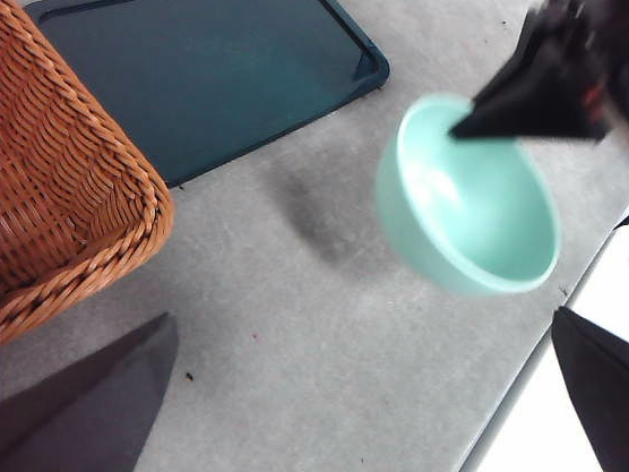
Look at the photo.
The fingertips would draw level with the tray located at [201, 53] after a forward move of 0.313 m.
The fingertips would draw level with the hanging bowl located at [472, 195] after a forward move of 0.244 m.
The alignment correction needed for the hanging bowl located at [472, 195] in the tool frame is 0.075 m right and 0.055 m down.
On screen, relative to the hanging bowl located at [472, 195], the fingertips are lower.
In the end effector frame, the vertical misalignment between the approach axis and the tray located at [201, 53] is 0.038 m up.
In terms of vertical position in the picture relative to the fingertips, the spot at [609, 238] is further up.
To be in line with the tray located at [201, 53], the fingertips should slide 0.130 m left.
